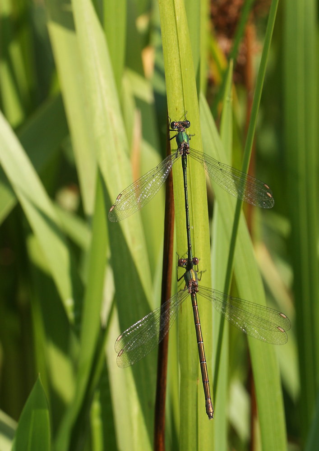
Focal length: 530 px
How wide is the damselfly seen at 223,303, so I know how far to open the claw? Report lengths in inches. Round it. The damselfly seen at 223,303: about 2 in.
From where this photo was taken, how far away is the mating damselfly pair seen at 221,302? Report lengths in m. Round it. I'd estimate 0.14 m.
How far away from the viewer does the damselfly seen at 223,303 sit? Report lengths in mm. It's 144 mm away.
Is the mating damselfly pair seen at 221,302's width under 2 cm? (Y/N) N.
